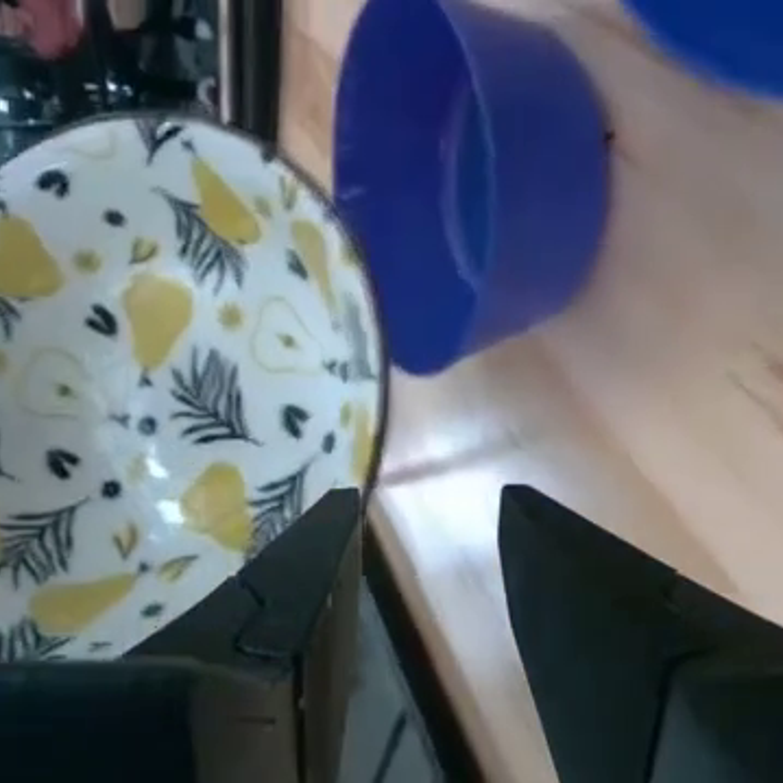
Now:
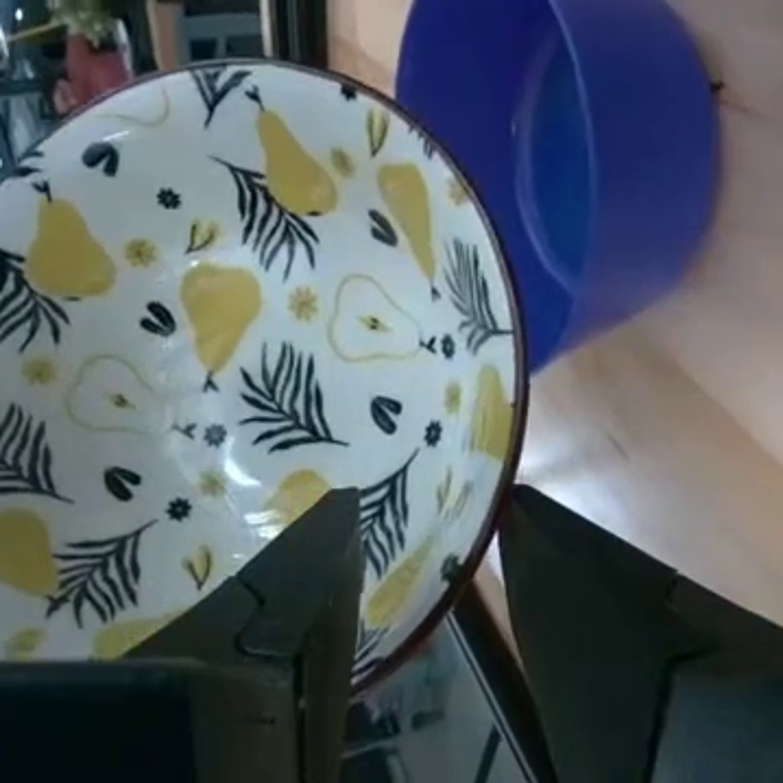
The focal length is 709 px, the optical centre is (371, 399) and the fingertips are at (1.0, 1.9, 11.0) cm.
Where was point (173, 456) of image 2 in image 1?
[109, 442]
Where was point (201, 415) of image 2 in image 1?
[136, 407]
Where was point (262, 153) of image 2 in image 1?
[196, 190]
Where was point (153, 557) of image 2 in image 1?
[85, 530]
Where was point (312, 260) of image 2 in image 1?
[240, 280]
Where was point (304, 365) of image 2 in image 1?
[228, 371]
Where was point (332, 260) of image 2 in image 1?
[257, 283]
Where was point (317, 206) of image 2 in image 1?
[244, 236]
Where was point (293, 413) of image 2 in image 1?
[215, 412]
